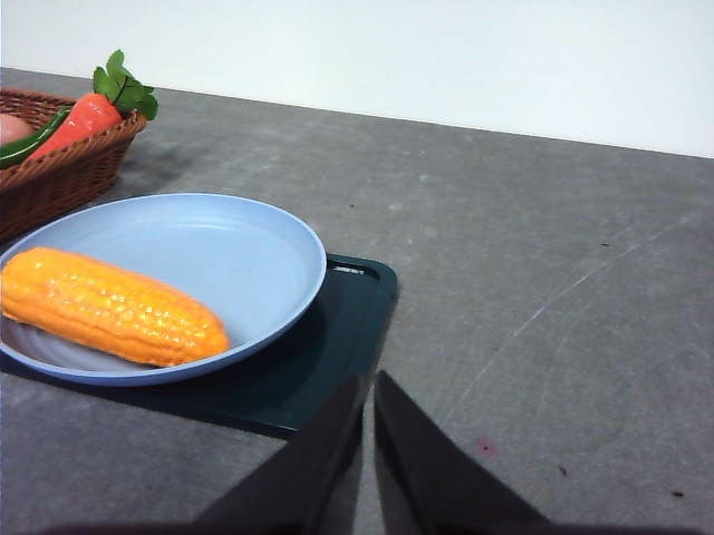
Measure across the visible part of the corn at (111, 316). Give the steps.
Physical span ≈ 4.5 cm
Endpoints: (101, 350), (127, 270)
Span in pixels = √((127 - 101)² + (350 - 270)²) = 84 px
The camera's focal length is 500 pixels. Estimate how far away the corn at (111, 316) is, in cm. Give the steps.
Distance from the camera = focal length · physical span / span in pixels = 500 · 4.5 / 84 = 26.8 cm
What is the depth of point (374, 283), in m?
0.360
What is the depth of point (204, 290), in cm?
33.8
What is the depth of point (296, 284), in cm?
33.9
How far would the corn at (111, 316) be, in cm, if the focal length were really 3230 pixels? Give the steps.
Distance from the camera = focal length · physical span / span in pixels = 3230 · 4.5 / 84 = 173.0 cm
